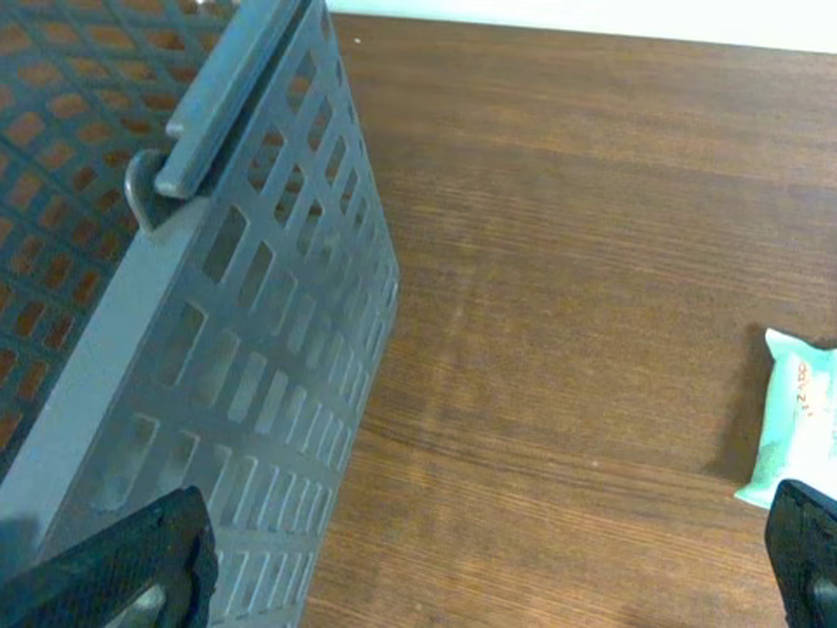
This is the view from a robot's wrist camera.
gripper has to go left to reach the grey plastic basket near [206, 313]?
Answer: yep
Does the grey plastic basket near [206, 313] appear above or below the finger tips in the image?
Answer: above
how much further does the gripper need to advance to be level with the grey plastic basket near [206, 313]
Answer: approximately 9.3 cm
